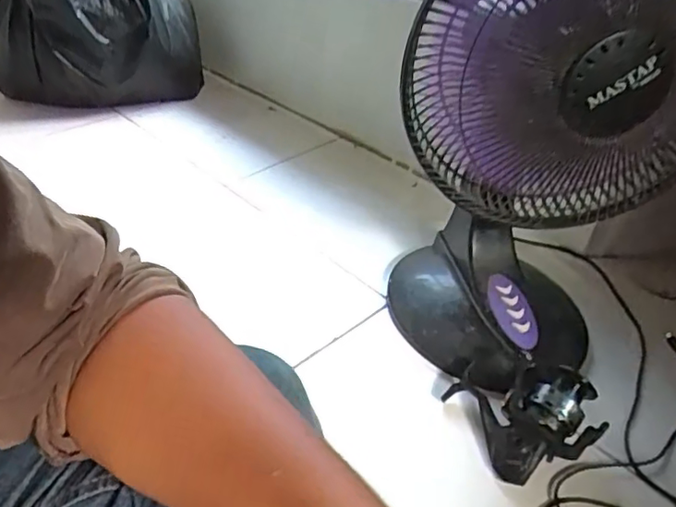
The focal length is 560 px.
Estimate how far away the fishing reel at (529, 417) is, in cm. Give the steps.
Edges: (453, 383), (526, 482)
Physical size ≈ 13.4 cm
Size in pixels = √((526 − 453)² + (482 − 383)²) = 123 px
Distance from the camera = focal length × physical size ÷ size in pixels = 560 × 13.4 ÷ 123 = 61.0 cm
